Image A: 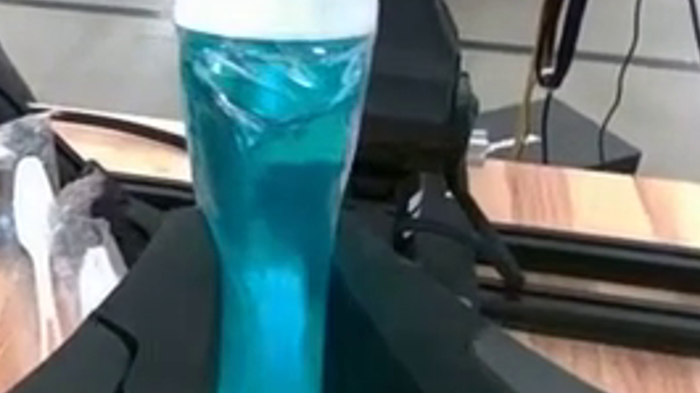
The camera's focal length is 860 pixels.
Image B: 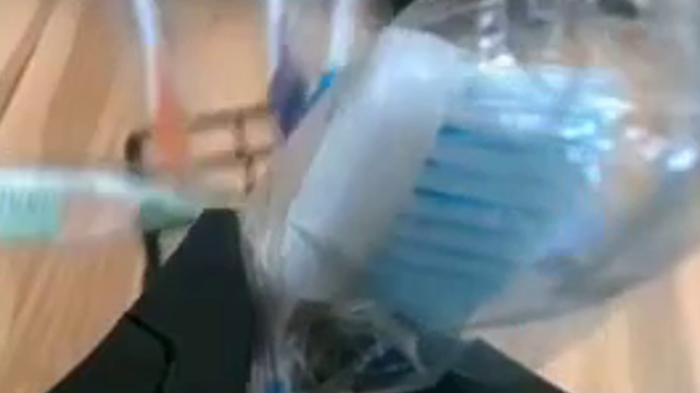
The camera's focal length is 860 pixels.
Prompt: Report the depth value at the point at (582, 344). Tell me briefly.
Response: It's roughly 1.2 ft from the lens.

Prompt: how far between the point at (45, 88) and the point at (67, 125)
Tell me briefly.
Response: My estimate is 0.1 ft.

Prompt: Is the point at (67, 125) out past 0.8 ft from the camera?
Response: yes

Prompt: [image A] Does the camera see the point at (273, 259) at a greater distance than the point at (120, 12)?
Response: no

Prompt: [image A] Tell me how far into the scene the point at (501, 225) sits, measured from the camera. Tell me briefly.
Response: Roughly 1.8 ft.

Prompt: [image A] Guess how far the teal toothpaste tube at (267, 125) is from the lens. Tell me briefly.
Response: Looks like 0.3 ft.

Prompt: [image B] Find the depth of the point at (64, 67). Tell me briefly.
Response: About 1.4 ft from the camera.

